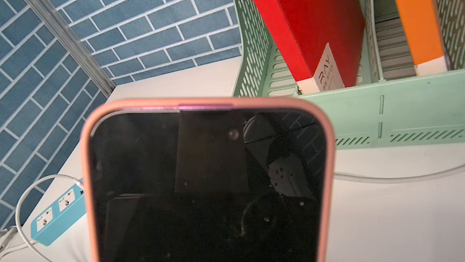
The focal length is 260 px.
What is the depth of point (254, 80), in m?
0.409
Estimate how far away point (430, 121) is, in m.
0.261
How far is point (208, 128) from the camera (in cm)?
7.5
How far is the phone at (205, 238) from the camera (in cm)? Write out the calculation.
Physical size ≈ 7.3 cm
Edges: (90, 238), (326, 238)
Size in pixels = 326 - 90 = 236 px
Distance = focal length × physical size / size in pixels = 260 × 7.3 / 236 = 8.0 cm
